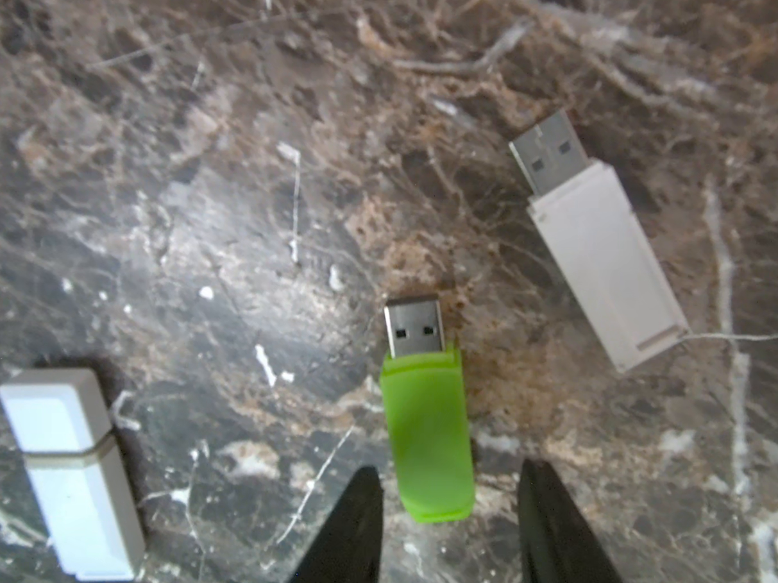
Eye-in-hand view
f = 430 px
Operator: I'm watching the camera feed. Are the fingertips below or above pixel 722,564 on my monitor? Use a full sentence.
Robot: The fingertips appear above pixel 722,564 in the 2D image.
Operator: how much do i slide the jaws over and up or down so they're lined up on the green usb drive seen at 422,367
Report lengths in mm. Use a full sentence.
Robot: The end effector points straight at the green usb drive seen at 422,367 after shifting 7 mm to the left and 23 mm up.
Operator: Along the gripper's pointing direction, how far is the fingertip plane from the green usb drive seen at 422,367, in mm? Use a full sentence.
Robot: The gripper's remaining advance to be level with the green usb drive seen at 422,367 is 10 mm.
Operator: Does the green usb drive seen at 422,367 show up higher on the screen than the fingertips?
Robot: Yes.
